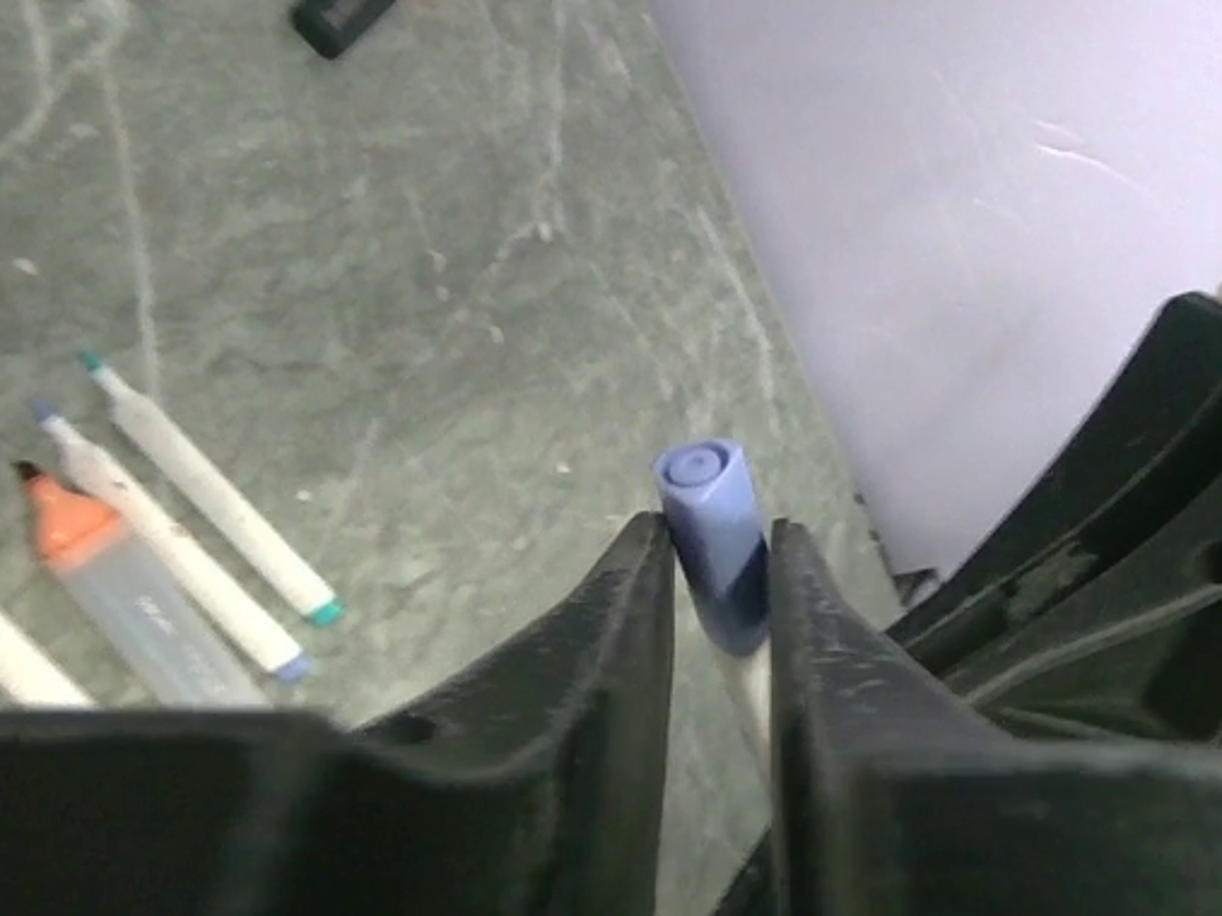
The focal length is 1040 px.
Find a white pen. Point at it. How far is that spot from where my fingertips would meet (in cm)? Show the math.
Where the fingertips would meet: at (726, 543), depth ≈ 14.9 cm
White pen: at (143, 420), depth ≈ 31.5 cm
Forward = object depth - fingertip depth = 31.5 - 14.9 = 16.6 cm
Right of the fingertips ≈ -18.5 cm
Down from the fingertips ≈ -1.8 cm
Distance = sqrt(forward^2 + right^2 + down^2) = sqrt(16.6^2 + (-18.5)^2 + (-1.8)^2) = 24.9 cm
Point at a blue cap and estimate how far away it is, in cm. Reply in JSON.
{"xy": [705, 468], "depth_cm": 13.3}
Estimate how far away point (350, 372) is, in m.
0.39
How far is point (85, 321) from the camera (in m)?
0.32
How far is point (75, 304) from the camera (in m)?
0.32
